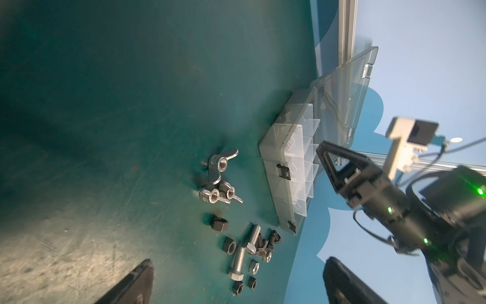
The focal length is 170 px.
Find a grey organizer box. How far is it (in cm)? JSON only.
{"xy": [292, 136], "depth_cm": 29.1}
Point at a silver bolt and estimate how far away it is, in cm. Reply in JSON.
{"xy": [235, 273], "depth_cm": 27.6}
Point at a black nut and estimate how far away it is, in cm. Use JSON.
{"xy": [230, 244], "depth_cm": 25.8}
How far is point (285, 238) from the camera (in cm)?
54.4
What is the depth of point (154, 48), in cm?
13.4
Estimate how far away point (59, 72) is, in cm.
9.6
